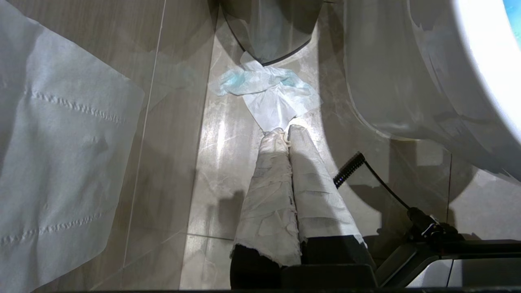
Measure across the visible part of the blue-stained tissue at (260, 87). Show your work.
Real size ≈ 20.3 cm
Edges: (235, 67), (298, 116)
Size in pixels = √((298 − 235)² + (116 − 67)²) = 80 px
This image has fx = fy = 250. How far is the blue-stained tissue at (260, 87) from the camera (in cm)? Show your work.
Depth = focal length × real size / size in pixels = 250 × 20.3 / 80 = 63.4 cm
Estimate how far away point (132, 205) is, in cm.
36.3
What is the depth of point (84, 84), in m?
0.12
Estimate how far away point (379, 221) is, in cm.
62.0
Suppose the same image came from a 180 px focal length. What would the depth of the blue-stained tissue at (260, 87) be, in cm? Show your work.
Depth = focal length × real size / size in pixels = 180 × 20.3 / 80 = 45.7 cm
